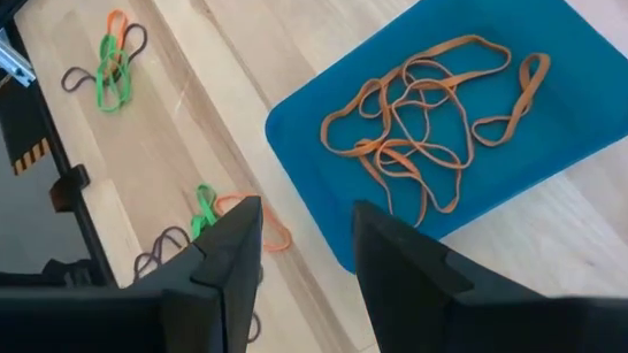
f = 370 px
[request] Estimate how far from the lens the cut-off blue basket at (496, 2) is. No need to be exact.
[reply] about 10 in
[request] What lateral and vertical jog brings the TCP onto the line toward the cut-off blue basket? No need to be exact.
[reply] 5 in to the right / 2 in up
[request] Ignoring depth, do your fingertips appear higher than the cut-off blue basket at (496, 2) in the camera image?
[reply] no
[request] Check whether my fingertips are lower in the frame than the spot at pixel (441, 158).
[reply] yes
